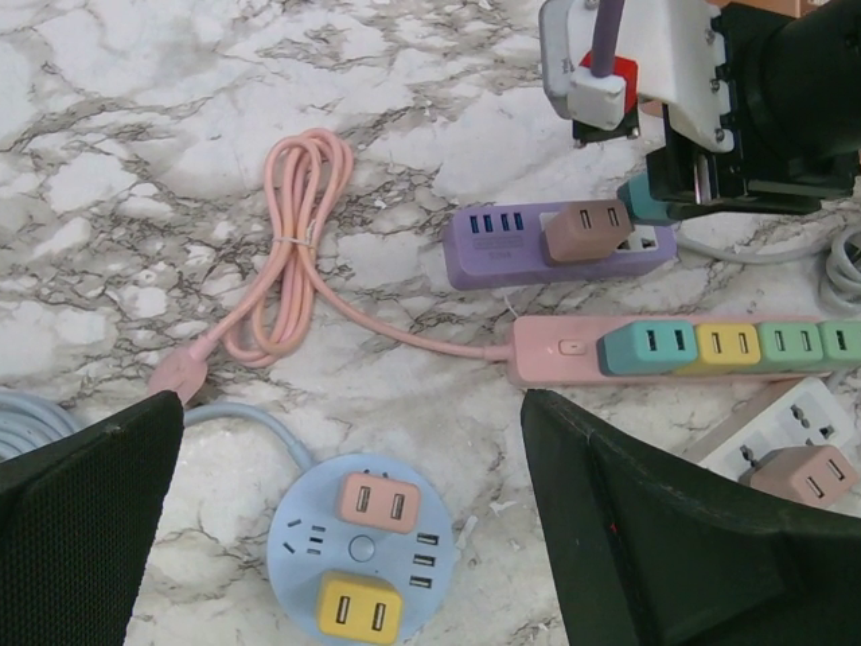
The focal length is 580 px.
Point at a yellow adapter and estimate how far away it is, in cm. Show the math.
Pixel: (361, 602)
Edge pixels: (317, 600), (399, 616)
Size in the image = √((399 - 317)² + (616 - 600)²) = 84 px
Real size ≈ 4.1 cm
Depth = focal length · real size / size in the image = 580 · 4.1 / 84 = 28.3 cm
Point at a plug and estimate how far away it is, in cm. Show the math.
Pixel: (377, 505)
Edge pixels: (339, 494), (418, 509)
Size in the image = √((418 - 339)² + (509 - 494)²) = 80 px
Real size ≈ 4.1 cm
Depth = focal length · real size / size in the image = 580 · 4.1 / 80 = 29.7 cm
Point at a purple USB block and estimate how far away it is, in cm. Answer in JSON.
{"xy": [491, 236], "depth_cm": 39.0}
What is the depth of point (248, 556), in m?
0.35
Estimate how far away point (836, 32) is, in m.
0.20
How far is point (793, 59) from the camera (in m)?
0.22
